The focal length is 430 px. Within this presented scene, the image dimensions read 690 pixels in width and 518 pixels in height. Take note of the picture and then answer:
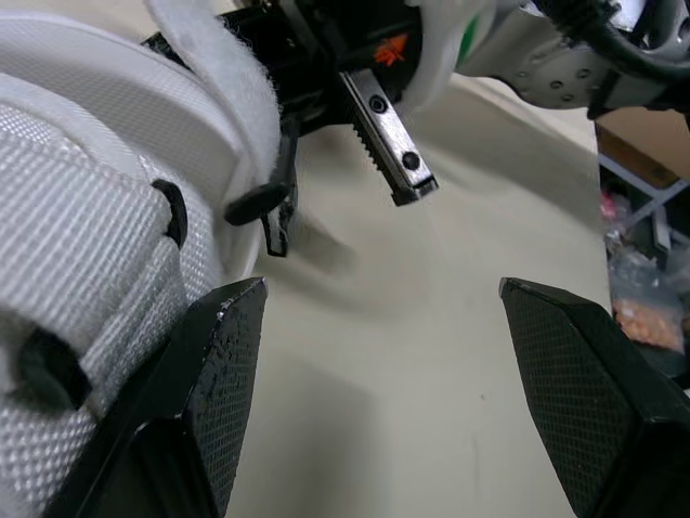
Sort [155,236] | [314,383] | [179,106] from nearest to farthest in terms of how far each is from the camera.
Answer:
[155,236], [179,106], [314,383]

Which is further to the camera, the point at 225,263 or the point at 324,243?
the point at 324,243

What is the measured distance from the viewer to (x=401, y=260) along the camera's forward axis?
0.173 meters

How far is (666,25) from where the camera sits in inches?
7.03

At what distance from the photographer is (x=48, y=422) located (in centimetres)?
5.4

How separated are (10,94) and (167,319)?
48 millimetres

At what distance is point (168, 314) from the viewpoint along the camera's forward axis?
7.0 centimetres

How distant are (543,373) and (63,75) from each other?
0.122 meters

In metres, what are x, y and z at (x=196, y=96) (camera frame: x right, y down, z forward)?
(-0.035, -0.038, 0.099)

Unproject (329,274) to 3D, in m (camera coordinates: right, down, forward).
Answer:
(-0.006, 0.006, 0.157)

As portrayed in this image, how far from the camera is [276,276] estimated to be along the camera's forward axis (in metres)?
0.149

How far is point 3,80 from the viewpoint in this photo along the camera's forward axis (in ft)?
0.251

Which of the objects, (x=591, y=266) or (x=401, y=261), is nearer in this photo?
(x=401, y=261)

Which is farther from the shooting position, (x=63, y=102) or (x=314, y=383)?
(x=314, y=383)

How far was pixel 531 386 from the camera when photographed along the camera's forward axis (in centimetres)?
8.9

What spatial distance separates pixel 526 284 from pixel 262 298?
0.199 ft

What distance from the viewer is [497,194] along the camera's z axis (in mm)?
223

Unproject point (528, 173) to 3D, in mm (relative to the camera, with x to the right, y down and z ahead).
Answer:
(105, -49, 244)

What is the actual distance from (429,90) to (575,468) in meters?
0.125

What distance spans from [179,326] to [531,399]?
0.071 meters

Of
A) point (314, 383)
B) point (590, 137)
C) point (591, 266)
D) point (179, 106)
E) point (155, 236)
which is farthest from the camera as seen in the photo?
point (590, 137)

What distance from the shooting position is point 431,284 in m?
0.172
